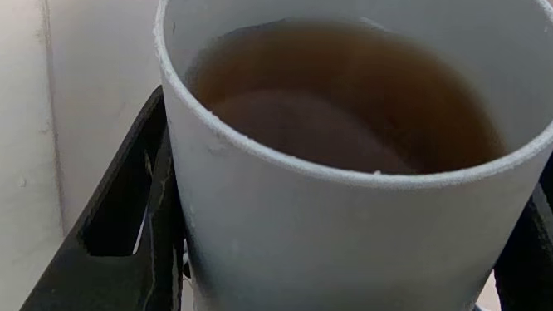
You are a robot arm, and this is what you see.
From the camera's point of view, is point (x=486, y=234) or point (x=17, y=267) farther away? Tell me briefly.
Given point (x=17, y=267) and point (x=486, y=234), the farther one from the lens is point (x=17, y=267).
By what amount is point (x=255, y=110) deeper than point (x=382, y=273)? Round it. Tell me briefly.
The front-to-back separation from point (x=382, y=273) back to point (x=255, y=110) is 2 in.
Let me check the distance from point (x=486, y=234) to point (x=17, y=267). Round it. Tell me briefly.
Point (x=486, y=234) and point (x=17, y=267) are 4 in apart.
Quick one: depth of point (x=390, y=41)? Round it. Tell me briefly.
The z-distance from the camera to point (x=390, y=41) is 5 in.
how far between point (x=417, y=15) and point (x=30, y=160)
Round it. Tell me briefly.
Measured point to point, point (x=417, y=15) and point (x=30, y=160) are 3 in apart.
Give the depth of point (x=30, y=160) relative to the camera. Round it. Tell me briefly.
Relative to the camera, point (x=30, y=160) sits at a depth of 5 in.
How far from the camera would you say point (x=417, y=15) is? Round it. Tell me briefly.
Point (x=417, y=15) lies at roughly 4 in from the camera.
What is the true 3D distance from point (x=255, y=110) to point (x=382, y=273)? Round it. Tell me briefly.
Taking depth into account, point (x=255, y=110) and point (x=382, y=273) are 2 in apart.
